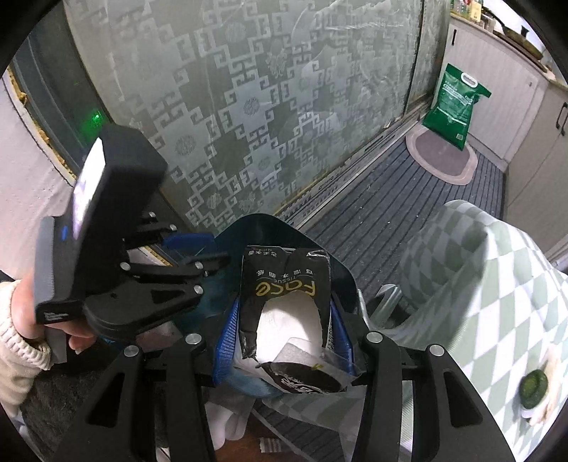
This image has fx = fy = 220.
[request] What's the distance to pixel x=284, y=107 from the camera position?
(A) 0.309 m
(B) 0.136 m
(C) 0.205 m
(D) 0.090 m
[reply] (A)
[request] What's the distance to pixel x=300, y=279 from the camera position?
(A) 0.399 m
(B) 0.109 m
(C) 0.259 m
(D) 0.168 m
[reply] (B)
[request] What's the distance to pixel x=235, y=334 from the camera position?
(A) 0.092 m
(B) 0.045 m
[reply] (A)
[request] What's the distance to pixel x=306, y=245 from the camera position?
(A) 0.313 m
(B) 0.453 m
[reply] (A)
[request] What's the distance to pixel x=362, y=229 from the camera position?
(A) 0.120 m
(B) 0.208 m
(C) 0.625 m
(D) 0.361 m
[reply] (C)
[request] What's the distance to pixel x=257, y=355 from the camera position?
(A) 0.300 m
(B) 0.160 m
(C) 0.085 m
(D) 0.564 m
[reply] (C)
